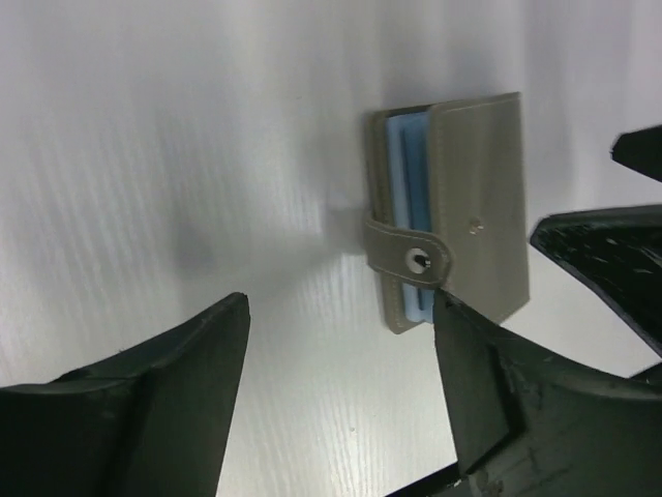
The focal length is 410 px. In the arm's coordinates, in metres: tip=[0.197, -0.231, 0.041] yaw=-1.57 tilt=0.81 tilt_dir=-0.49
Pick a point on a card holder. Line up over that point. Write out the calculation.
Card holder: pixel (471, 207)
Going straight down, the gripper lands at: (308, 282)
Error right in the image ≈ 0.064 m
Error up in the image ≈ 0.032 m
Image right, in the arm's axes = (cos(yaw), sin(yaw)) = (cos(-1.57), sin(-1.57)) = (0.001, -1.000)
Image up, in the arm's axes = (-sin(yaw), cos(yaw)) = (1.000, 0.001)
Move = error right · image right + error up · image up = 0.064 · (0.001, -1.000) + 0.032 · (1.000, 0.001) = (0.032, -0.064) m
Target = tip + move = (0.197, -0.231) + (0.032, -0.064) = (0.229, -0.295) m
Distance to move = √(0.032² + (-0.064)²) = 0.072 m
Lined up before the move (within 0.02 m)? 0.072 ≥ 0.02, so no
